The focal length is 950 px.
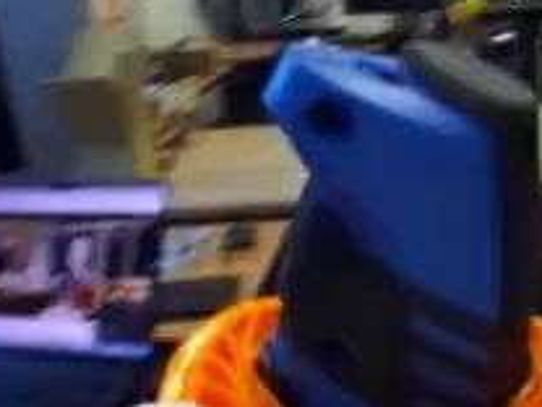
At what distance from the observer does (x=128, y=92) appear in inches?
97.90

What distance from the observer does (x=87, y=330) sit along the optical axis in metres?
1.126

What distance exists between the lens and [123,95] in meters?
2.422

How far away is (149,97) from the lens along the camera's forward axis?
265.5 centimetres

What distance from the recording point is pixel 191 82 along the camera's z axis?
3.955m

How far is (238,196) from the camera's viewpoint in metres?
2.207

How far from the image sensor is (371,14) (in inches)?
173.18

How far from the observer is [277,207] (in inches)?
83.72

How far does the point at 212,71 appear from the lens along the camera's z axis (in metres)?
4.269
